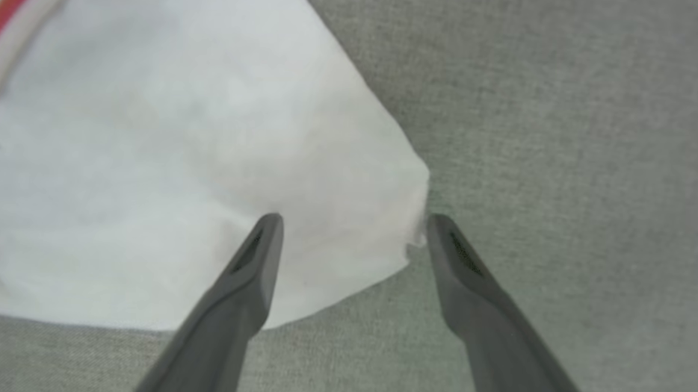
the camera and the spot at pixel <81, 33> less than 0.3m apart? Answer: yes
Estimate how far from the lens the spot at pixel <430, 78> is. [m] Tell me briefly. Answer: It's 0.123m away.
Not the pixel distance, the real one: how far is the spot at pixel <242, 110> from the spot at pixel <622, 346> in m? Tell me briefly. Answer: roughly 0.185m
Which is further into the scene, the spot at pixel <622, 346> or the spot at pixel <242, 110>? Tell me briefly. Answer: That would be the spot at pixel <622, 346>.
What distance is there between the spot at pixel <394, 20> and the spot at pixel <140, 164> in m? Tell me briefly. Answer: That's roughly 0.096m.
